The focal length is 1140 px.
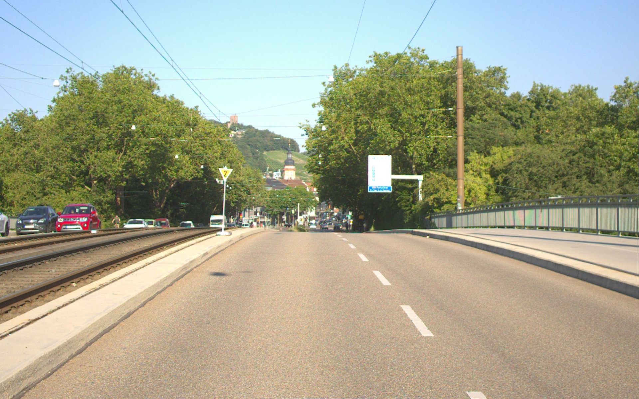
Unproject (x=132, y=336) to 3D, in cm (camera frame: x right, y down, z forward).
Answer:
(-179, 137, 1110)

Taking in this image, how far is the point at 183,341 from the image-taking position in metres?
10.8

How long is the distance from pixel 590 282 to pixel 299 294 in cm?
532

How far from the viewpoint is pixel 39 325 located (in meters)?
10.7

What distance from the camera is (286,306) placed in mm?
13885

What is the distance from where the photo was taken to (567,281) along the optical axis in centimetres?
1835

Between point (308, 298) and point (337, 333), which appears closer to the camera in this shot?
point (337, 333)

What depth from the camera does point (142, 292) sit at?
13.8 metres

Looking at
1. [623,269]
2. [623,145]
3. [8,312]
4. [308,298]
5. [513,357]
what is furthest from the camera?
[623,145]

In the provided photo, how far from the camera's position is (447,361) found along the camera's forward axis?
32.2ft

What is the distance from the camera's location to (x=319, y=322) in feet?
40.6

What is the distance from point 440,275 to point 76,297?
304 inches

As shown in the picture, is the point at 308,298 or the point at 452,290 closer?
the point at 308,298

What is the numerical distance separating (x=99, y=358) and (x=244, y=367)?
135cm

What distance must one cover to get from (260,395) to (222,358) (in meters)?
1.57

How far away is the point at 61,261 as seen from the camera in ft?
70.2

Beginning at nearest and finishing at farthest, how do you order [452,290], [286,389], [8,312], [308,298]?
[286,389] < [8,312] < [308,298] < [452,290]

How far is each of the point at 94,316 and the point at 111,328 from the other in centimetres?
24

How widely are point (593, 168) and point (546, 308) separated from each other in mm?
65073

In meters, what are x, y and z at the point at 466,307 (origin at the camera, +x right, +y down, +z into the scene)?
(1.85, 1.37, 14.12)

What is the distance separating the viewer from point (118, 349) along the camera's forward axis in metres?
10.3

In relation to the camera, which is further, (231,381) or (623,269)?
(623,269)

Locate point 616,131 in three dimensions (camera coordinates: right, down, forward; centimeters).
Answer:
(2014, -430, 7676)
